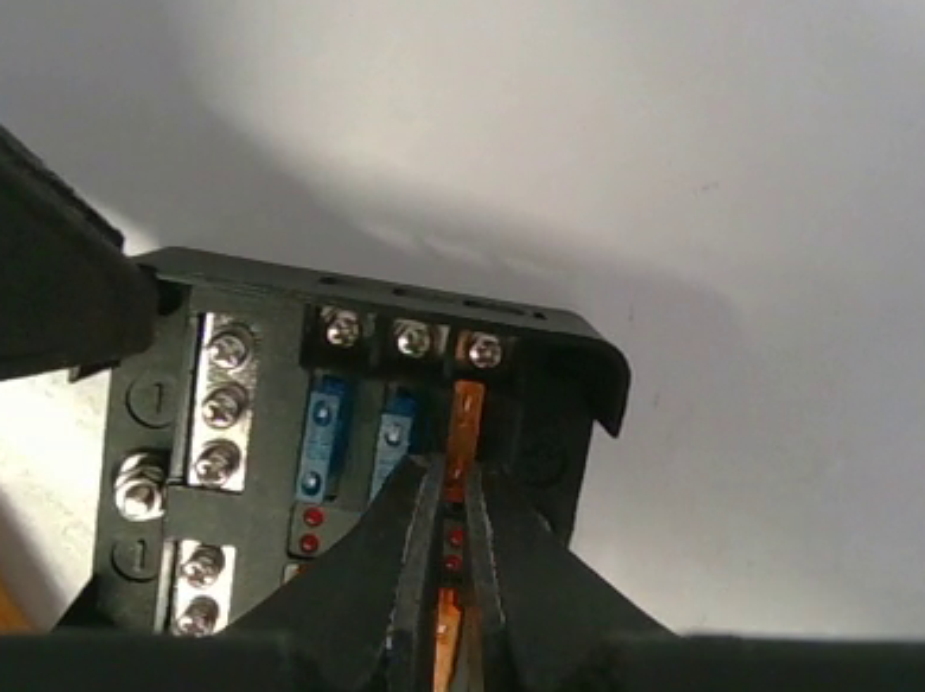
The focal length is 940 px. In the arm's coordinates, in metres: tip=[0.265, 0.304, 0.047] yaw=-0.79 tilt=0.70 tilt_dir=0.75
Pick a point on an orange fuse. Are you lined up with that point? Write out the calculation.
Orange fuse: at (466, 420)
Going straight down, the gripper lands at: (435, 456)
Error right in the picture ≈ 0.006 m
Error up in the picture ≈ 0.007 m
Picture right, in the arm's axes = (cos(yaw), sin(yaw)) = (cos(-0.79), sin(-0.79)) = (0.704, -0.710)
Picture up, in the arm's axes = (-sin(yaw), cos(yaw)) = (0.710, 0.704)
Move = error right · picture right + error up · picture up = 0.006 · (0.704, -0.710) + 0.007 · (0.710, 0.704) = (0.009, 0.001) m
Target = tip + move = (0.265, 0.304) + (0.009, 0.001) = (0.274, 0.305) m
Length of the move = √(0.009² + 0.001²) = 0.009 m
Lined up (within 0.02 m)? 0.009 < 0.02, so yes
